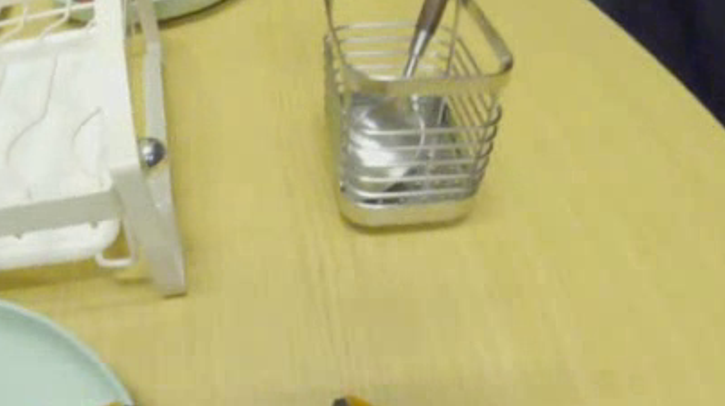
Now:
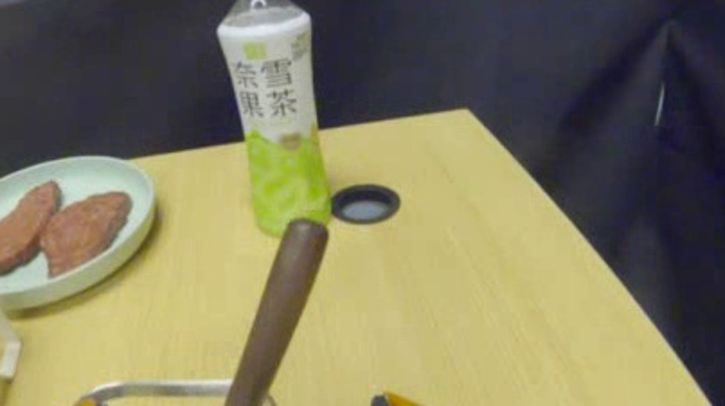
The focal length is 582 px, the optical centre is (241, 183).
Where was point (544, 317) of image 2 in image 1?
[566, 42]
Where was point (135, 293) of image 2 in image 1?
[243, 17]
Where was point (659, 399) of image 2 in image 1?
[659, 95]
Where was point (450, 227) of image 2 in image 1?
out of view
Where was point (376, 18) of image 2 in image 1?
out of view
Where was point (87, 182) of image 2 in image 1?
out of view
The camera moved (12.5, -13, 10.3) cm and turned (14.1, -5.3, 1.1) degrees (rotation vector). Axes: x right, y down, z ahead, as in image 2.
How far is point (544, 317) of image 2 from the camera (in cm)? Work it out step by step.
Same point in image 1: (566, 42)
Lens distortion: too large to triangulate
Depth ≈ 30.7 cm
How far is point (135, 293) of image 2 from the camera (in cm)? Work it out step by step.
Same point in image 1: (243, 17)
Lens distortion: too large to triangulate
Depth ≈ 40.2 cm
